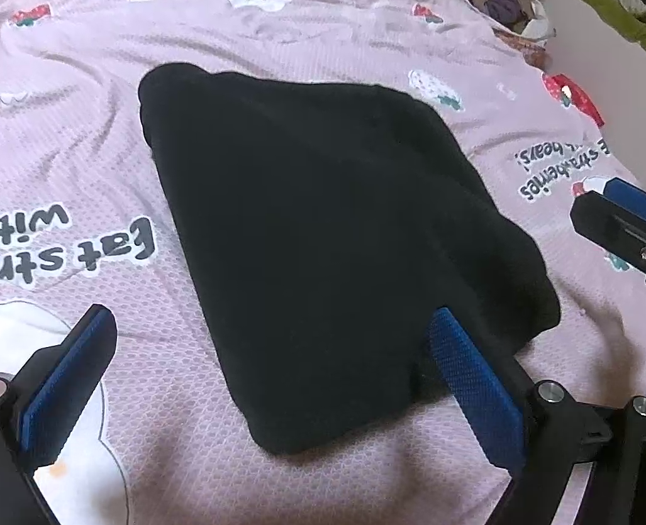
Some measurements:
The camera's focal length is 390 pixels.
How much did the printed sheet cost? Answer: The photo doesn't show what the sheet cost, so I can't tell.
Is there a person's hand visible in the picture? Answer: No, there isn't.
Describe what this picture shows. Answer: A folded black cloth item lies on a pale pink sheet printed with strawberries and lettering, with black gripper fingers with blue pads around it.
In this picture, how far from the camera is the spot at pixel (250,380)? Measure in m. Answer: 0.154
